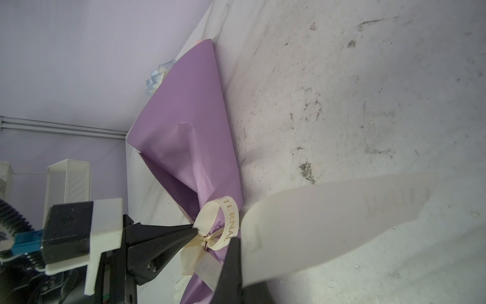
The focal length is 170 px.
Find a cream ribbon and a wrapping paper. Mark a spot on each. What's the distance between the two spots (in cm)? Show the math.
Cream ribbon: at (198, 262), depth ≈ 22.5 cm
Wrapping paper: at (179, 135), depth ≈ 22.7 cm
Difference across the image ≈ 15.8 cm
Depth difference = 22.7 - 22.5 = 0.2 cm
Straight-line distance = √(difference across the image² + depth difference²) = √(15.8² + 0.2²) = 15.8 cm
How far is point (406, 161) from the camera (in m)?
0.15
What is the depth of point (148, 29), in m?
0.41
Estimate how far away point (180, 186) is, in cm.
25.1
